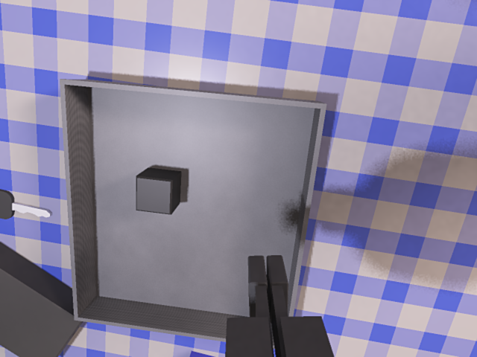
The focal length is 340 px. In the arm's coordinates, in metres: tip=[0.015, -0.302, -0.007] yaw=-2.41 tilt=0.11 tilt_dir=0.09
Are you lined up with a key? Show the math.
Key: pixel (12, 206)
Where the gripper would land: (267, 210)
Offset right in the picture ≈ -0.202 m
Offset up in the picture ≈ 0.001 m
Picture right, in the arm's axes = (cos(yaw), sin(yaw)) = (cos(-2.41), sin(-2.41)) = (-0.744, -0.668)
Picture up, in the arm's axes = (-sin(yaw), cos(yaw)) = (0.668, -0.744)
Move = offset right * picture right + offset up * picture up = -0.202 * (-0.744, -0.668) + 0.001 * (0.668, -0.744) = (0.151, 0.134) m
New position = tip + move = (0.015, -0.302) + (0.151, 0.134) = (0.166, -0.168) m
Length of the move = sqrt(0.151^2 + 0.134^2) = 0.202 m
Lined up (within 0.02 m)? 0.202 >= 0.02, so no
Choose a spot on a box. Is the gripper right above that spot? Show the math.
Box: pixel (33, 309)
Where the gripper would land: (267, 210)
Offset right in the picture ≈ -0.186 m
Offset up in the picture ≈ -0.078 m
Picture right, in the arm's axes = (cos(yaw), sin(yaw)) = (cos(-2.41), sin(-2.41)) = (-0.744, -0.668)
Picture up, in the arm's axes = (-sin(yaw), cos(yaw)) = (0.668, -0.744)
Move = offset right * picture right + offset up * picture up = -0.186 * (-0.744, -0.668) + (-0.078) * (0.668, -0.744) = (0.086, 0.182) m
New position = tip + move = (0.015, -0.302) + (0.086, 0.182) = (0.101, -0.120) m
Length of the move = sqrt(0.086^2 + 0.182^2) = 0.201 m
Lined up (within 0.02 m)? 0.201 >= 0.02, so no
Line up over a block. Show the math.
Block: pixel (158, 190)
Where the gripper would land: (267, 210)
Offset right in the picture ≈ -0.072 m
Offset up in the picture ≈ 0.023 m
Picture right, in the arm's axes = (cos(yaw), sin(yaw)) = (cos(-2.41), sin(-2.41)) = (-0.744, -0.668)
Picture up, in the arm's axes = (-sin(yaw), cos(yaw)) = (0.668, -0.744)
Move = offset right * picture right + offset up * picture up = -0.072 * (-0.744, -0.668) + 0.023 * (0.668, -0.744) = (0.069, 0.031) m
New position = tip + move = (0.015, -0.302) + (0.069, 0.031) = (0.084, -0.271) m
Length of the move = sqrt(0.069^2 + 0.031^2) = 0.076 m
Lined up before the move (within 0.02 m)? 0.076 >= 0.02, so no
